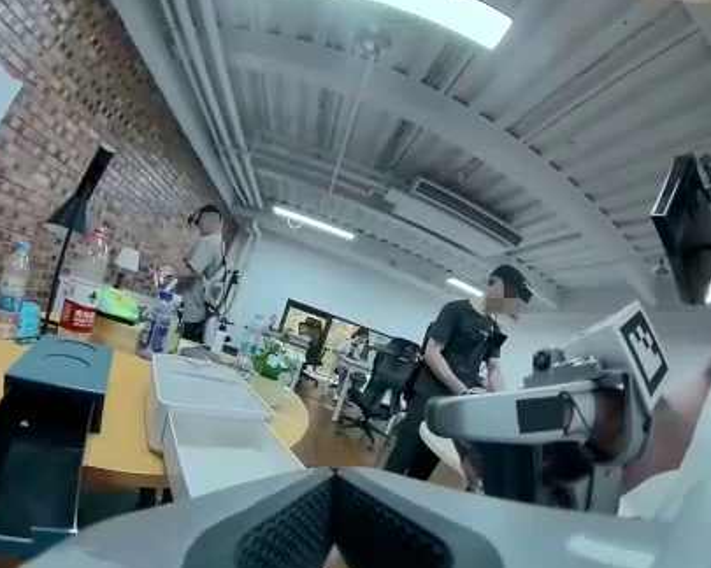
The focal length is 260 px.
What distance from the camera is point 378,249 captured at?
14.533 feet

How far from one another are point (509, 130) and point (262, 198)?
3.451m

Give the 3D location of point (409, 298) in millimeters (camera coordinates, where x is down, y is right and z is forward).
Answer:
(243, 926, 4492)

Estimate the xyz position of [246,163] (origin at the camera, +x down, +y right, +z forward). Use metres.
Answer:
(-1.465, -1.244, 2.910)

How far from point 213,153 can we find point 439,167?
2552 millimetres

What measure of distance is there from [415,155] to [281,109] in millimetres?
1401

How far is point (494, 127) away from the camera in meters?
1.887

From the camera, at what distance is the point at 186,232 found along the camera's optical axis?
2.878 m

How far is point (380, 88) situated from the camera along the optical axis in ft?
5.718

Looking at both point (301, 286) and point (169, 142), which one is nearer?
point (169, 142)

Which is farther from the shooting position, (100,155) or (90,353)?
(100,155)

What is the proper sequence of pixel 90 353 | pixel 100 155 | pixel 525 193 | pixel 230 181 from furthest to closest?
pixel 230 181, pixel 525 193, pixel 100 155, pixel 90 353

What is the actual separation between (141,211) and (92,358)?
2.305 metres

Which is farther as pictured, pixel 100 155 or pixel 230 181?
pixel 230 181

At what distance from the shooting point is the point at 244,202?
400.1cm

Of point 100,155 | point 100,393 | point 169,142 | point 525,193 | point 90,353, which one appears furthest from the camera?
point 525,193

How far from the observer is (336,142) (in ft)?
9.054

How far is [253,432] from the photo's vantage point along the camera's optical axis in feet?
1.207

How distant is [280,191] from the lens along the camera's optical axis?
3.923 meters

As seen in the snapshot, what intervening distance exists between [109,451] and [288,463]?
266 millimetres

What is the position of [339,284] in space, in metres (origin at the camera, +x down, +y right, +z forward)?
(0.011, -0.254, 4.341)

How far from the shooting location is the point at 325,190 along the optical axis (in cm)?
326.0

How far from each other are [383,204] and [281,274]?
195.9 centimetres
